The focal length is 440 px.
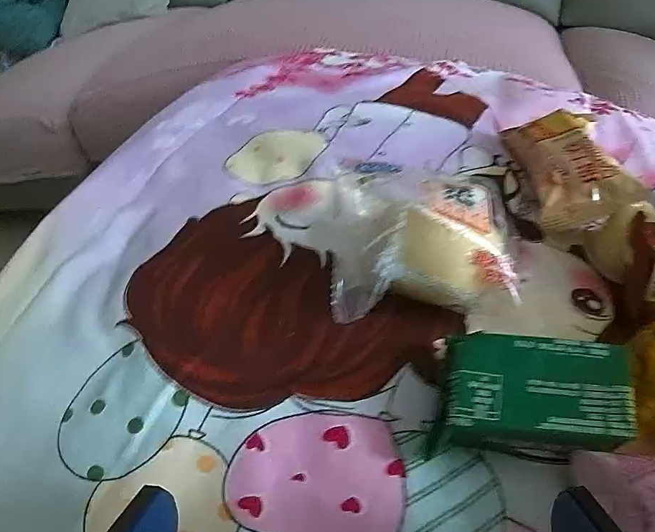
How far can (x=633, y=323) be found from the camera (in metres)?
0.180

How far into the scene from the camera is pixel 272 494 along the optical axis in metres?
0.136

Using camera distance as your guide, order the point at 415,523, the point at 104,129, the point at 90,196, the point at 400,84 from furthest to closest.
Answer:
the point at 104,129, the point at 400,84, the point at 90,196, the point at 415,523

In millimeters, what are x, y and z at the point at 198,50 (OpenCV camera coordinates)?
(-194, -333, 591)

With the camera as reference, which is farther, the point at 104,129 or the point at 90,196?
the point at 104,129

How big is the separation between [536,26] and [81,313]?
845mm

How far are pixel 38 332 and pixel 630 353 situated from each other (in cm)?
27.5

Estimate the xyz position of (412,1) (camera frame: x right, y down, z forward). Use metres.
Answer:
(0.136, -0.490, 0.686)

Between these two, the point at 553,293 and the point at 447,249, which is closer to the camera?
the point at 447,249

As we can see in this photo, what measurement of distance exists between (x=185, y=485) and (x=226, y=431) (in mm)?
26

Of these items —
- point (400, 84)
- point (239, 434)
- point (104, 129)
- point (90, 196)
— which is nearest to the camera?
point (239, 434)

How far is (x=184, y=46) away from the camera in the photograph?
2.021 feet

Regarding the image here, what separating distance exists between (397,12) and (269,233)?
0.573 m

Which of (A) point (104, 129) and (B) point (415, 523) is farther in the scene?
(A) point (104, 129)

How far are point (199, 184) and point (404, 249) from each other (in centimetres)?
15.0

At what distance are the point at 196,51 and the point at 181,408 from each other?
0.592 meters

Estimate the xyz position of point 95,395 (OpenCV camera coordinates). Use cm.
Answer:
(-10.0, 4.9, 16.3)

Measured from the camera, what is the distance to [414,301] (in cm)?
19.7

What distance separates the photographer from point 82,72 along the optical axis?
2.267ft

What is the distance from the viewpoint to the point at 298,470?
0.143 meters

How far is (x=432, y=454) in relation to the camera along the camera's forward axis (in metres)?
0.145

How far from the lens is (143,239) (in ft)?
0.771

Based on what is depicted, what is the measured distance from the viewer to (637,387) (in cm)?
13.5
